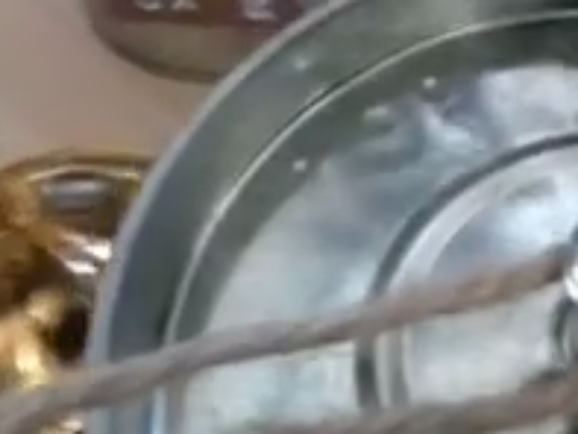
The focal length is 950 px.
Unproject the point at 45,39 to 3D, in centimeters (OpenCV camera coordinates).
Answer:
(-5.1, -3.8, 22.6)

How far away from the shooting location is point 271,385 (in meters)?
0.092

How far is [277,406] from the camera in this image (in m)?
0.091

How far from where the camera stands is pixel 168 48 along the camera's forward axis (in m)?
0.199

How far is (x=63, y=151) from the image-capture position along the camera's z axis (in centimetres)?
19.6

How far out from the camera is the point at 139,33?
199mm

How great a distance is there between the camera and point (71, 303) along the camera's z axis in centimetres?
16.7

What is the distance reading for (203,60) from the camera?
7.74 inches

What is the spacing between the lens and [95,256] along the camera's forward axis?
17.0 centimetres

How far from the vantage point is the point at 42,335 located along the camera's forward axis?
167mm
